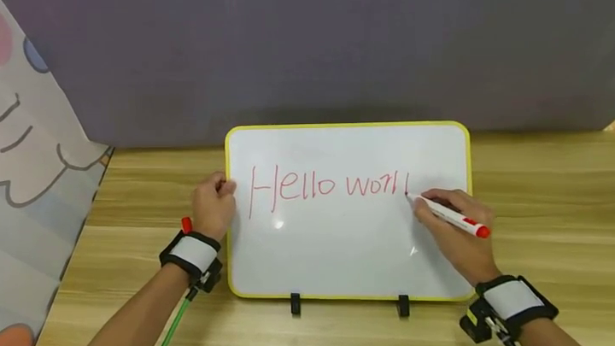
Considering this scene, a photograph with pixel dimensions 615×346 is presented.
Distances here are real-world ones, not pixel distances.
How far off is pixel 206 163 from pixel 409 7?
0.482 meters

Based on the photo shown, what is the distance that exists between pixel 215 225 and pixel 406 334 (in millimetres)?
321

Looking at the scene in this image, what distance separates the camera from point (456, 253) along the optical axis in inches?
19.86

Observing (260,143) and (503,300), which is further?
(260,143)

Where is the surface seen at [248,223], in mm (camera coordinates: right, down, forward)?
(-89, 84, 583)

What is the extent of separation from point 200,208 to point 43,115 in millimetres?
299

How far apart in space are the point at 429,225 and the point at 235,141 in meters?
0.289

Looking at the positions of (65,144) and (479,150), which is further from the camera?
(479,150)

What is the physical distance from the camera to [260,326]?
1.953 ft

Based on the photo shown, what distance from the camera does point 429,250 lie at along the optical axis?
595mm

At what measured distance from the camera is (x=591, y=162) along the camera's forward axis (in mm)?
789

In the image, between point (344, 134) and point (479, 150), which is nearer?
point (344, 134)

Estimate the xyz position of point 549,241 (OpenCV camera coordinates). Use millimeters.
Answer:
(367, 112, 667)

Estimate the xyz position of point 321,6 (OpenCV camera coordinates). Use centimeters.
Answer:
(2.2, -27.8, 56.3)

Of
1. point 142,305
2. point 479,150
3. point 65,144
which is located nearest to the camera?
point 142,305

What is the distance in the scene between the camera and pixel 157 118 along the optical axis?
0.657 metres

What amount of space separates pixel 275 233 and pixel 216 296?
0.143 m

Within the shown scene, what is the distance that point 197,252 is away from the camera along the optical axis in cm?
46.5

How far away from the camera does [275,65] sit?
603 mm

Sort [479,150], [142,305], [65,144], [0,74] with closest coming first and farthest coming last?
1. [142,305]
2. [0,74]
3. [65,144]
4. [479,150]

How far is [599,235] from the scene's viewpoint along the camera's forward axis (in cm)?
69.0

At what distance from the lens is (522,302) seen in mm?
469

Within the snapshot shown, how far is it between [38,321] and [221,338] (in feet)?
0.910
